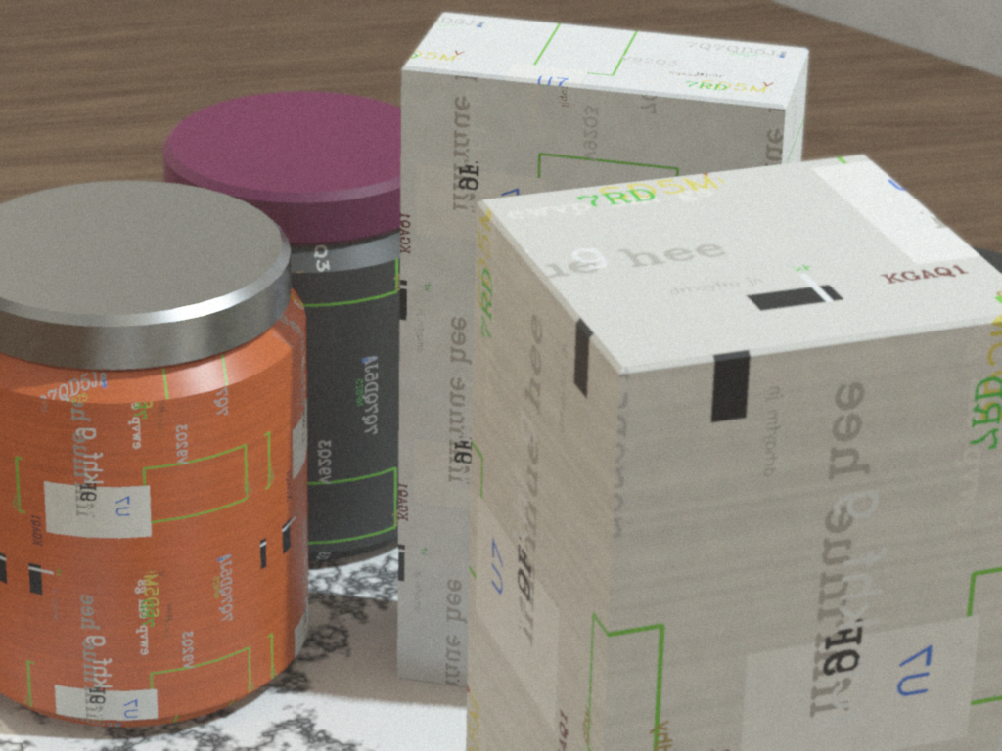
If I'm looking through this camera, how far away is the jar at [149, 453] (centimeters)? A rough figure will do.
71

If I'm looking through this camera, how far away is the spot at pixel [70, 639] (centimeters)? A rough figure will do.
73

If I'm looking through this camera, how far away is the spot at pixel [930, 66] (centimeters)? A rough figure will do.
382

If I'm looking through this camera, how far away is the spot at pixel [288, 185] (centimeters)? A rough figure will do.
78

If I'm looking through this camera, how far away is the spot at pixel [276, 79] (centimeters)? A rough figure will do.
373

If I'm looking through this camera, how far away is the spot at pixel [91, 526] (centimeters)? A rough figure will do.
72

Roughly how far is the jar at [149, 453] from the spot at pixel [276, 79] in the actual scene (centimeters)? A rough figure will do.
305

